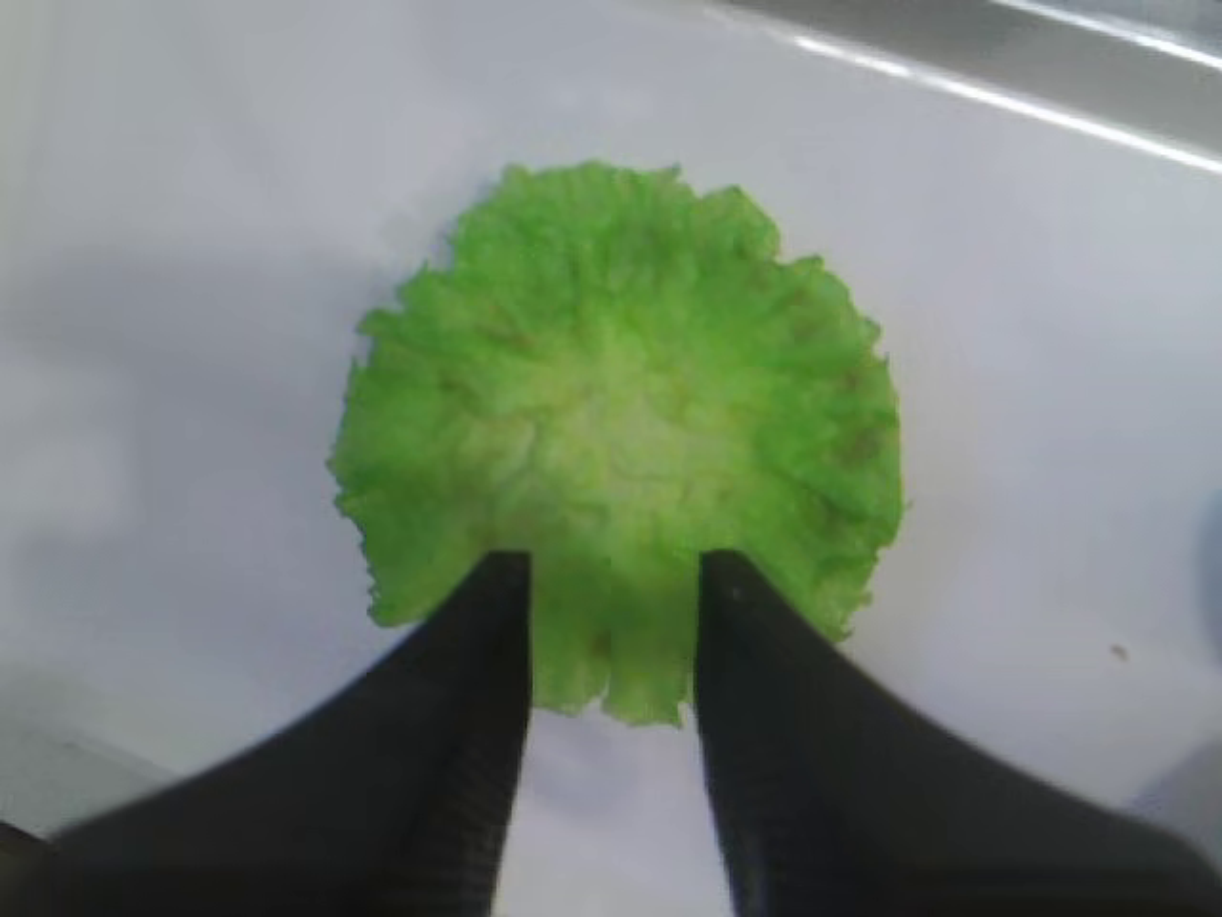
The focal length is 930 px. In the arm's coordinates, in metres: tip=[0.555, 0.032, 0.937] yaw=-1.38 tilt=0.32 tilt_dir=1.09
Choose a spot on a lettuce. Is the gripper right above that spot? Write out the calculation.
Lettuce: pixel (613, 396)
Spot straight below the gripper: (704, 487)
Error right in the picture: about -0.020 m
Error up in the picture: about 0.019 m
Picture right, in the arm's axes = (cos(yaw), sin(yaw)) = (cos(-1.38), sin(-1.38)) = (0.190, -0.982)
Picture up, in the arm's axes = (-sin(yaw), cos(yaw)) = (0.982, 0.190)
Move = error right * picture right + error up * picture up = -0.020 * (0.190, -0.982) + 0.019 * (0.982, 0.190) = (0.015, 0.023) m
Target = tip + move = (0.555, 0.032) + (0.015, 0.023) = (0.570, 0.055) m
Distance to move = sqrt(0.015^2 + 0.023^2) = 0.027 m
Lined up (within 0.02 m)? 0.027 >= 0.02, so no
